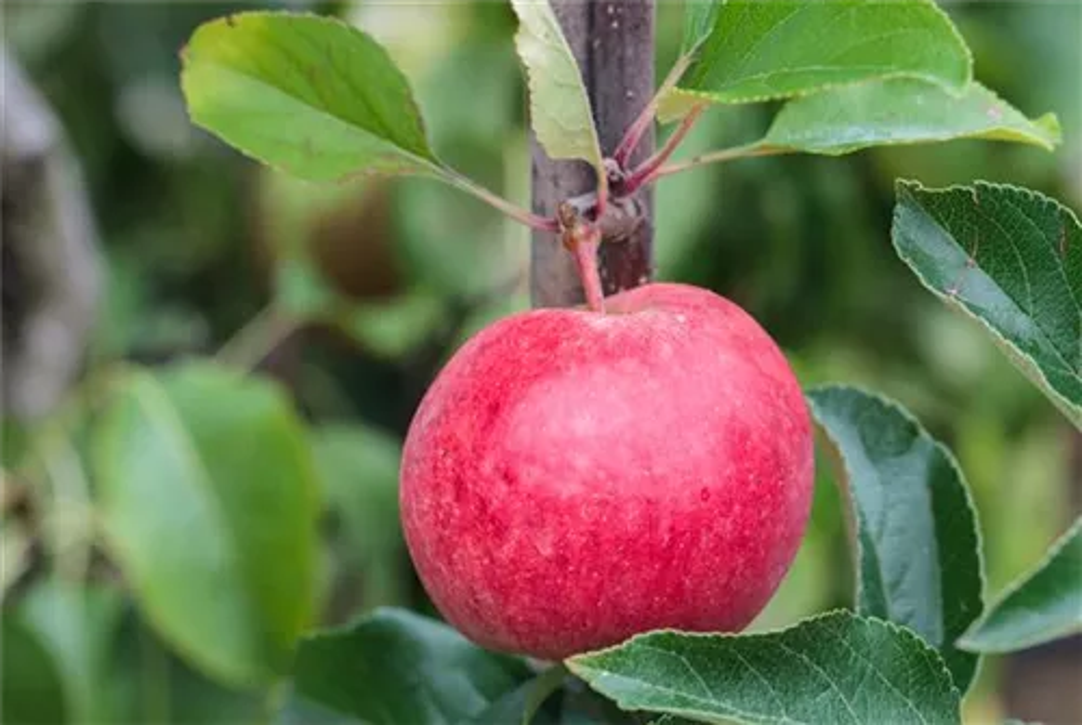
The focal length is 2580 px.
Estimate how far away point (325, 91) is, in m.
0.493
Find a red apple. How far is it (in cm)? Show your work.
Location: (609, 475)
Edges: (410, 544), (803, 405)
Size in the image = sqrt((803 - 410)^2 + (544 - 405)^2) = 417 px
Actual size: about 7.2 cm
Distance = focal length * actual size / size in the image = 2580 * 7.2 / 417 = 44.5 cm
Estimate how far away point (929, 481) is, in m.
0.521
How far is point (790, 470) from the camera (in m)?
0.454
